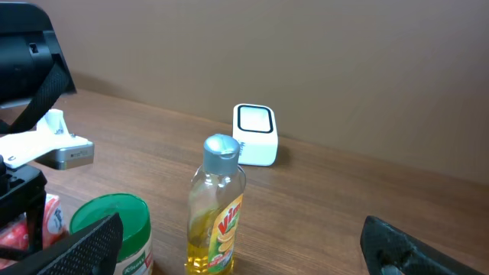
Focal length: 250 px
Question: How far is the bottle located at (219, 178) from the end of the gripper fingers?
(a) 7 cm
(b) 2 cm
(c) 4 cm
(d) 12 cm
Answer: (d)

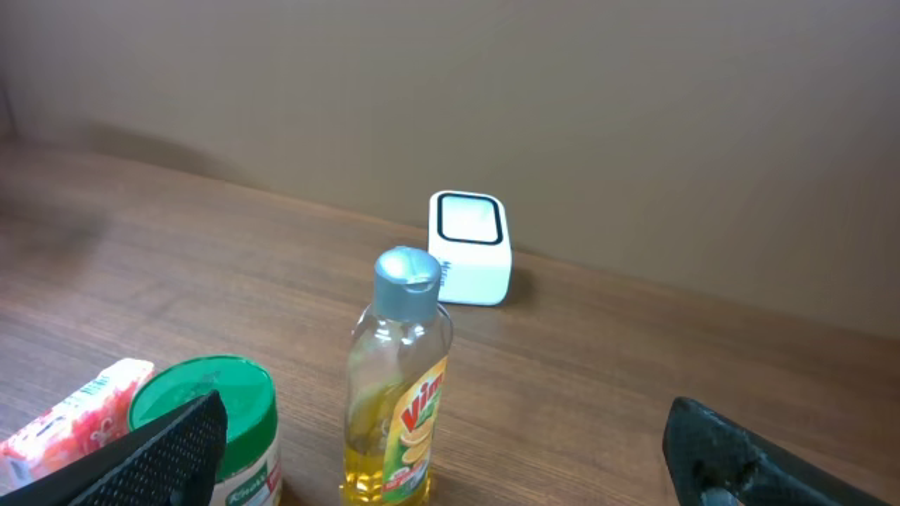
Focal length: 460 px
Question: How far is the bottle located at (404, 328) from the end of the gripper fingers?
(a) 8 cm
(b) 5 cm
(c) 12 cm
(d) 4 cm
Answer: (c)

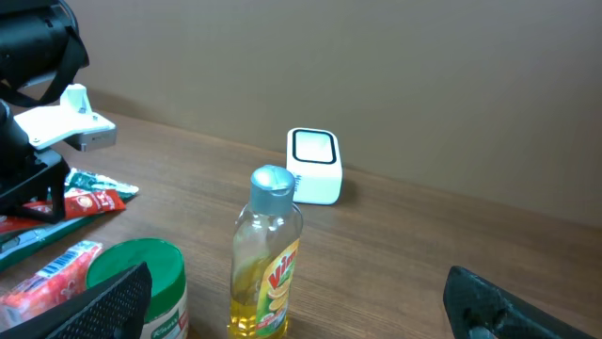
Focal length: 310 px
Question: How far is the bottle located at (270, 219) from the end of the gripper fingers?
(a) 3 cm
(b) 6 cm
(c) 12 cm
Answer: (c)

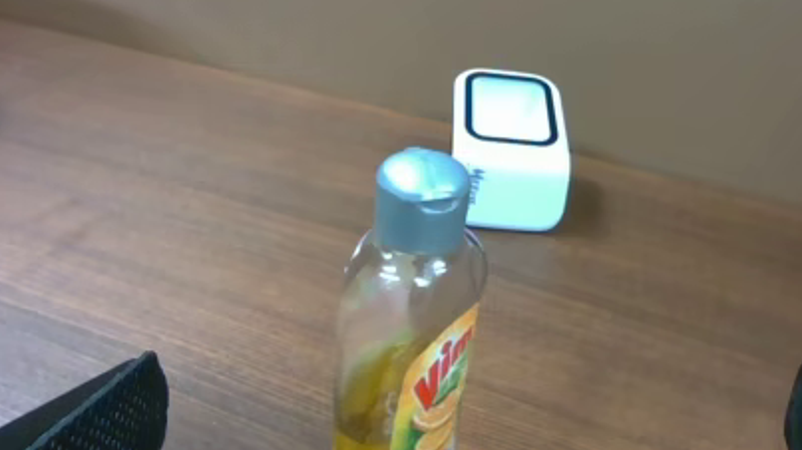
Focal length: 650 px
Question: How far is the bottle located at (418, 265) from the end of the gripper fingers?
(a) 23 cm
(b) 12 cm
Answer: (b)

